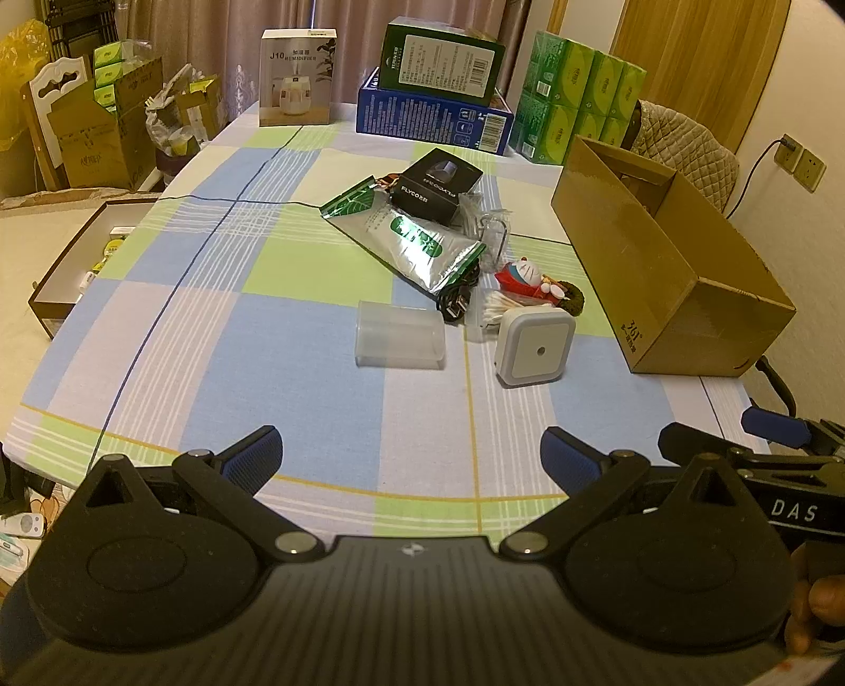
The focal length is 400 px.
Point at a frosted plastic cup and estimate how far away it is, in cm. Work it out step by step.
Position in the image: (391, 336)
Endpoints: (356, 333), (444, 337)
Apparent size = √((444 - 356)² + (337 - 333)²) = 88 px
Real size ≈ 7.7 cm
Distance = focal length · real size / apparent size = 400 · 7.7 / 88 = 35.0 cm
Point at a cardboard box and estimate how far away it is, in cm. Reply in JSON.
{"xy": [691, 301], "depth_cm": 29.0}
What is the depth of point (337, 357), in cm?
32.8
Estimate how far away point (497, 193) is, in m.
0.575
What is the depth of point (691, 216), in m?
0.493
